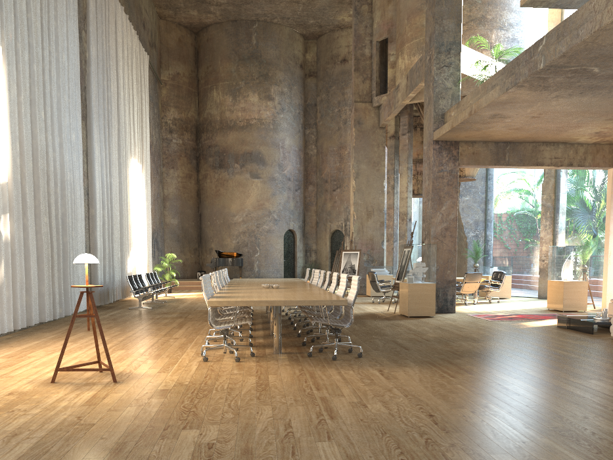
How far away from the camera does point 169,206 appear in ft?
86.0

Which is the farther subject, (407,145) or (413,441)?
(407,145)

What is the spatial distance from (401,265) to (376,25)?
1048 inches

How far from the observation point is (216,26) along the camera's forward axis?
26.9m

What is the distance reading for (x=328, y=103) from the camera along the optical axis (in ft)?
91.1

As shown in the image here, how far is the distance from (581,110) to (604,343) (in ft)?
14.4

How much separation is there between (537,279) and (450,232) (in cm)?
2300

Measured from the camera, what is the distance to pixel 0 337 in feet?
29.5

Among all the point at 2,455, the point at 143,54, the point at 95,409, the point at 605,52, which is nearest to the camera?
the point at 2,455

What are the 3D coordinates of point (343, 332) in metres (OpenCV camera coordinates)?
(0.63, 1.72, 9.62)

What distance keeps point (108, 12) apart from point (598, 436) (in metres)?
16.3

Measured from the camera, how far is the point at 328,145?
27.6m

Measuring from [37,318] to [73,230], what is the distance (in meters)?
2.74

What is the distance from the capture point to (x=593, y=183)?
111 ft

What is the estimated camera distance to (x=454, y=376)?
588 centimetres

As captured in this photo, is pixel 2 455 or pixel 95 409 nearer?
pixel 2 455

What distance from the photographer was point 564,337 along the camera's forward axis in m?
8.94

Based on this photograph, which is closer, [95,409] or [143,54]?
[95,409]

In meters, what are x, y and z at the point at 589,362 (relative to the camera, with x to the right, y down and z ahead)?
(3.38, 1.57, 6.73)

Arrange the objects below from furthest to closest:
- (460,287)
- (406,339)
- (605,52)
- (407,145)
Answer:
(407,145) > (460,287) > (406,339) > (605,52)

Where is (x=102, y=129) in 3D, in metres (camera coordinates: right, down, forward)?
(-5.17, -2.50, 15.19)

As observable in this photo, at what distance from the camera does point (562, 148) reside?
1344 cm

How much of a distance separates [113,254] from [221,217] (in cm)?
1079
